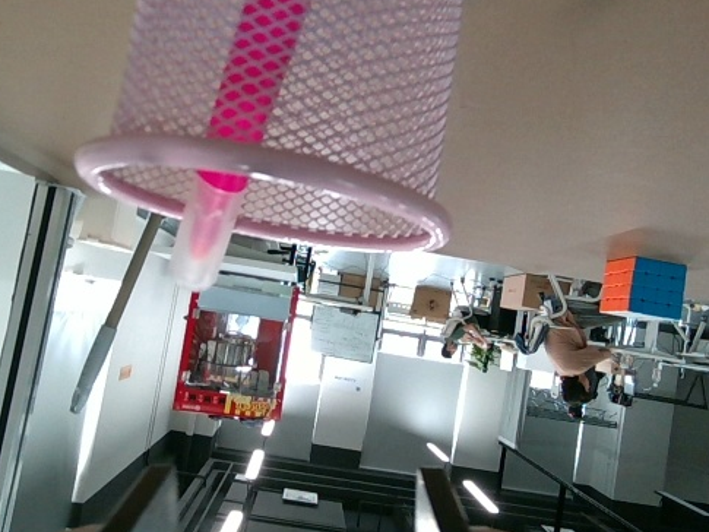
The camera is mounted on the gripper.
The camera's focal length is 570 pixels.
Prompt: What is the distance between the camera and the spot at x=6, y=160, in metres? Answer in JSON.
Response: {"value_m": 0.668}

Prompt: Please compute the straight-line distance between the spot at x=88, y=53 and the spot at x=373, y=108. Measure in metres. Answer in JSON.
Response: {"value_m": 0.256}

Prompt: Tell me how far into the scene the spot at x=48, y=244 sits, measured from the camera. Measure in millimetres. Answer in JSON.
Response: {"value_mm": 780}

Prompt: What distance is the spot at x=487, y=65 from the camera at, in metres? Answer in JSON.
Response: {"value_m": 0.249}

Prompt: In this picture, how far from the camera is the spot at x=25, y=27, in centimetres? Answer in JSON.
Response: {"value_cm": 27.5}

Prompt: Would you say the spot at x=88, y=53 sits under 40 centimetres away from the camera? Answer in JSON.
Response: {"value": true}

